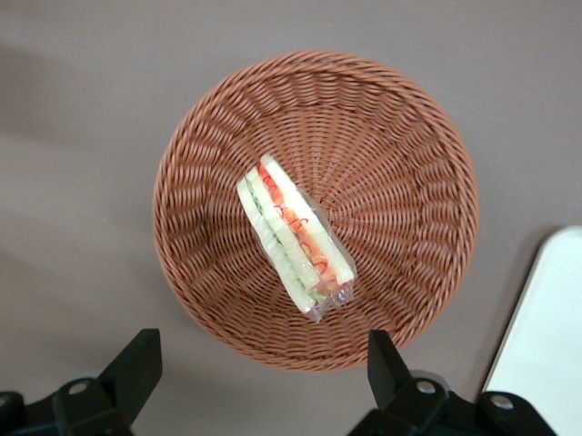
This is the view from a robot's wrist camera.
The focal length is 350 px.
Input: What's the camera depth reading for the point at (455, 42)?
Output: 34.2cm
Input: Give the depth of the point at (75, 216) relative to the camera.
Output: 37.6cm
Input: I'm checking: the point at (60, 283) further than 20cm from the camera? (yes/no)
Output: yes
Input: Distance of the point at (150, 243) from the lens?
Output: 38.0cm
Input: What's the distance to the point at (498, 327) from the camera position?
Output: 38.9cm
